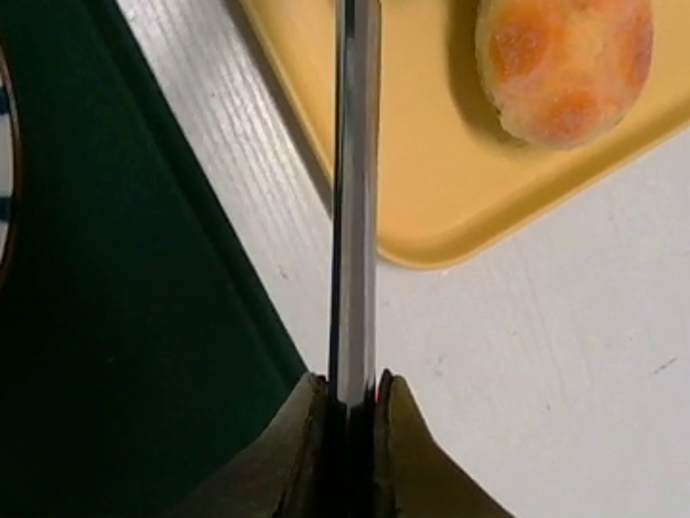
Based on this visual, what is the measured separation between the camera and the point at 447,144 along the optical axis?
10.58 inches

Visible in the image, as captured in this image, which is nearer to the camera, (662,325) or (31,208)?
(31,208)

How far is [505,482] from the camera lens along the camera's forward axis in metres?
0.316

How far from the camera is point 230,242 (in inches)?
9.02

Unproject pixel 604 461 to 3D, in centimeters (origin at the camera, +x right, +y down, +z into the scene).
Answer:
(11.9, 9.3, 33.2)

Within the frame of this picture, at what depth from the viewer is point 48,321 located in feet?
0.734

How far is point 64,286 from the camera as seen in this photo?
222 millimetres

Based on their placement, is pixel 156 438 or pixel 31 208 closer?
pixel 31 208

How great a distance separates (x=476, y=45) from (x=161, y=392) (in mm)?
150

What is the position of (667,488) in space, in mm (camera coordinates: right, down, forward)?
(157, 111, 350)

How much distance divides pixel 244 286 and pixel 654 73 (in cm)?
18.0

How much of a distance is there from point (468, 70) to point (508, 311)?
0.095 m

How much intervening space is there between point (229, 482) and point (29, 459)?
0.168 m

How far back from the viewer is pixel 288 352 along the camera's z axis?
9.56 inches

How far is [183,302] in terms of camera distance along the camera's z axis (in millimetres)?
230

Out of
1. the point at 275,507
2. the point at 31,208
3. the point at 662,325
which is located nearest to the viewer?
the point at 275,507

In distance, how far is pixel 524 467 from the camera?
31.8 centimetres

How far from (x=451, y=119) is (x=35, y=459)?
0.579 ft

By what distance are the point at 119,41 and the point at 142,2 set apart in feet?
0.094

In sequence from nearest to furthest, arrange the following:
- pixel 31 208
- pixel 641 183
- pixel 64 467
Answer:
1. pixel 31 208
2. pixel 64 467
3. pixel 641 183

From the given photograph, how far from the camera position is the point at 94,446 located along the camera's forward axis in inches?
9.29

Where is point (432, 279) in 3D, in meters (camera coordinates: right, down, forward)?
(0.033, 0.008, 0.282)

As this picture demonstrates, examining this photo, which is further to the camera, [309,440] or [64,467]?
[64,467]
